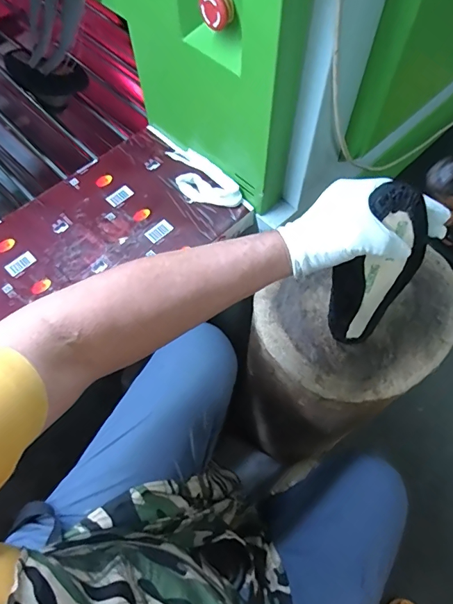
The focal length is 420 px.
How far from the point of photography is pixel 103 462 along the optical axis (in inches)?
20.77

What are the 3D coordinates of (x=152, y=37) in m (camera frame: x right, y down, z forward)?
(-0.105, -0.375, 0.594)

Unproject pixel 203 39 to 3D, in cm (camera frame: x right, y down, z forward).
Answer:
(-2.6, -30.8, 49.1)

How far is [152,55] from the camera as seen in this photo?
2.005 ft

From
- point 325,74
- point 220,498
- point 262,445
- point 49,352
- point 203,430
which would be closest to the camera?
point 49,352

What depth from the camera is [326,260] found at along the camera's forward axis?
414mm

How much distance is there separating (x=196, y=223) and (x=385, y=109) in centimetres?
29.1

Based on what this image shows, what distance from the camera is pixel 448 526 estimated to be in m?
1.103

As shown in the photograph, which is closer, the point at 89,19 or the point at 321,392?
the point at 321,392

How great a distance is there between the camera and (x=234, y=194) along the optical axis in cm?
62.0

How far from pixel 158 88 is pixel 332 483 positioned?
649mm

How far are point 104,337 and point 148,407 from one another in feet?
0.765

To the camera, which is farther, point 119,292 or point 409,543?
point 409,543

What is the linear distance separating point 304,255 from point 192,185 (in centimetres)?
29.6

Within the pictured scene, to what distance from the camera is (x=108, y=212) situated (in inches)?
24.98

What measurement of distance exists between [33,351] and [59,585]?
6.05 inches

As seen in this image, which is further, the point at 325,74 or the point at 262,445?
the point at 262,445

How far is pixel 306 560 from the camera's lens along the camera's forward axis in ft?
1.770

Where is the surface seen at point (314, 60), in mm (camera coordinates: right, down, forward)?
(94, -259, 447)

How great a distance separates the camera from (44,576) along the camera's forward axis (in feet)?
0.839

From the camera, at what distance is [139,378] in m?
0.589

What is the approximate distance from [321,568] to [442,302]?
410 millimetres

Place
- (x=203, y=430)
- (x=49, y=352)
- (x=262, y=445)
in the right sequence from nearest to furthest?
1. (x=49, y=352)
2. (x=203, y=430)
3. (x=262, y=445)
